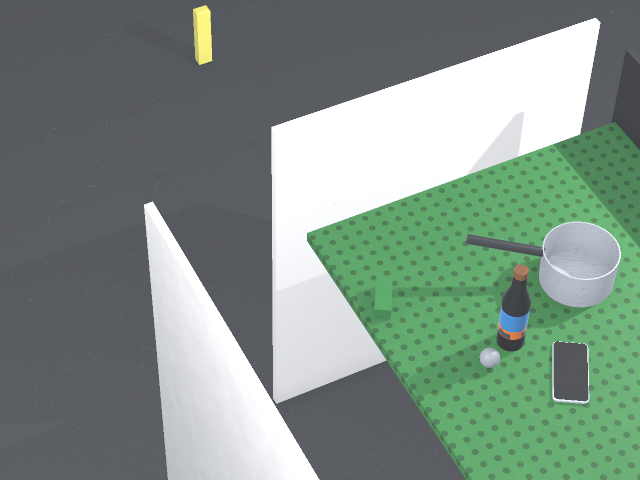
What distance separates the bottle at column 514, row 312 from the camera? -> roughly 3.54 m
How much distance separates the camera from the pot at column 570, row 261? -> roughly 3.81 m
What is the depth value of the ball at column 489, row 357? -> roughly 3.58 m
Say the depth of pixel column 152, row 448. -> roughly 4.44 m
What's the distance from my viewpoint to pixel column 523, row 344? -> roughly 3.65 m
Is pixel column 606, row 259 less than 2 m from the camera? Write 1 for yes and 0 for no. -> 0
